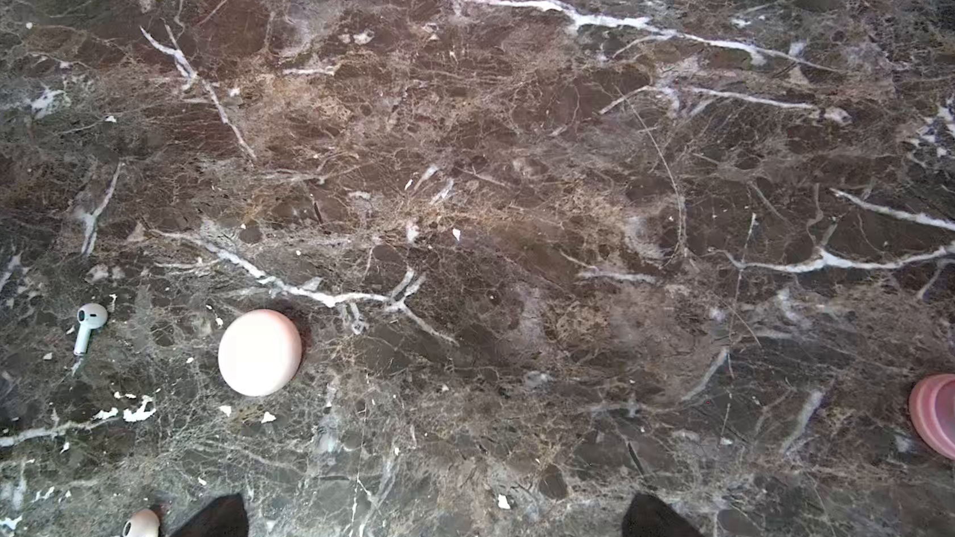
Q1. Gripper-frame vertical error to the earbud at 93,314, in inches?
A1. down by 1.4

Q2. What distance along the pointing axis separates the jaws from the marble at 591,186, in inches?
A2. 8.1

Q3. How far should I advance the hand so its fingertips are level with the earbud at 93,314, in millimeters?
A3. 161

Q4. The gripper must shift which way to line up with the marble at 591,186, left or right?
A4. right

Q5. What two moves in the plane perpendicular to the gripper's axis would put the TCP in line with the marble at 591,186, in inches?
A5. right by 4.4 and up by 1.3

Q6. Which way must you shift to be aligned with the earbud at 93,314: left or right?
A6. left

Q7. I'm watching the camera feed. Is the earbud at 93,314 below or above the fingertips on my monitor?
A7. above

